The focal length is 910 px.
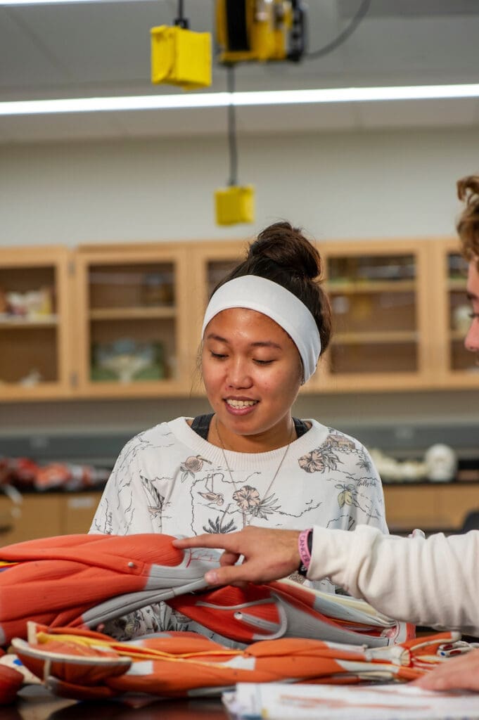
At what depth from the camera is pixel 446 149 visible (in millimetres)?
6500

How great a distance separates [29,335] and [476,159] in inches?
134

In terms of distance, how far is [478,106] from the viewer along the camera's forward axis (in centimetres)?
577

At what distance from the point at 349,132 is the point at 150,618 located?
5.60 metres

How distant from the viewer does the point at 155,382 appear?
20.4ft

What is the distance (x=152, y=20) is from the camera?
14.0ft

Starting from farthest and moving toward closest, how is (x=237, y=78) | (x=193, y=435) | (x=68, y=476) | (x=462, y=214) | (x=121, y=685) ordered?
(x=68, y=476) > (x=237, y=78) > (x=193, y=435) > (x=462, y=214) > (x=121, y=685)

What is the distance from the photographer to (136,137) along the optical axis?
6441 millimetres

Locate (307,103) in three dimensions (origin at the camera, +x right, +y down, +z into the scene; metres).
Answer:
(0.42, -1.58, 5.58)

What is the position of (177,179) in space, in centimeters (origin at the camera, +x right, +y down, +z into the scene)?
(-45, -131, 660)

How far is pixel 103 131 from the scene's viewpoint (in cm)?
619

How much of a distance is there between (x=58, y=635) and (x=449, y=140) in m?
5.97

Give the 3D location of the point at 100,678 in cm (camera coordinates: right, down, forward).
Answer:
(-17, 38, 109)

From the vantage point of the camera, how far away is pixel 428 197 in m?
6.50

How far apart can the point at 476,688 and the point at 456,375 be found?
5.16 metres

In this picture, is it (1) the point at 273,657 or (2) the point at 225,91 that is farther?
(2) the point at 225,91

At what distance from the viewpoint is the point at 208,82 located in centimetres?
216

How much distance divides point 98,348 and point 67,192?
122cm

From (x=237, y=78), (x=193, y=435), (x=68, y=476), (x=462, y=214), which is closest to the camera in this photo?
(x=462, y=214)

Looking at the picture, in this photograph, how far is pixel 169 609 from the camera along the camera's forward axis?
145 centimetres

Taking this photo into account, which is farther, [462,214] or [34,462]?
[34,462]

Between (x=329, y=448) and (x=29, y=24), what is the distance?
3.24 metres

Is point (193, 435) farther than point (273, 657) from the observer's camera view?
Yes
